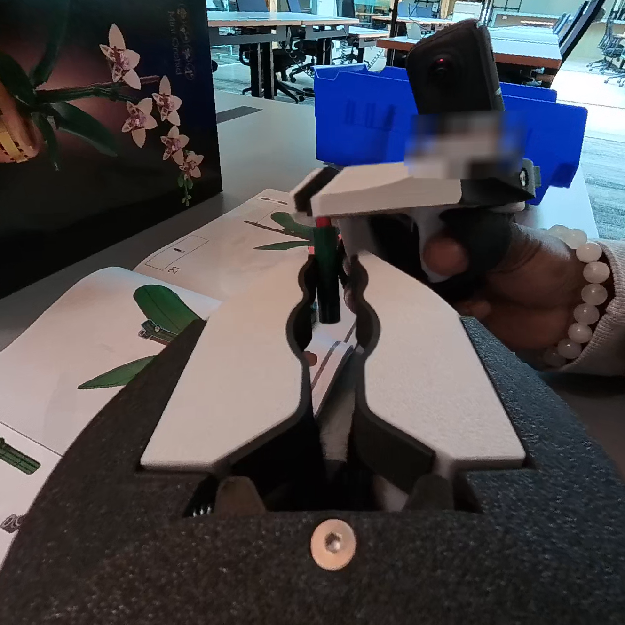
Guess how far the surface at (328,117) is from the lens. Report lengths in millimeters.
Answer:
422 millimeters
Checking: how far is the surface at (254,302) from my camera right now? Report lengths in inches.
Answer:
4.1 inches
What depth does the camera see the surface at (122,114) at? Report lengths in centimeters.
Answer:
27.8 centimeters
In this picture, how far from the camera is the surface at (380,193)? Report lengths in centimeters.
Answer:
11.4 centimeters
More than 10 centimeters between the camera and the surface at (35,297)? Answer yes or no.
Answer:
Yes
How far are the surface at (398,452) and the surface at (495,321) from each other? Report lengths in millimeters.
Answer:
153 millimeters
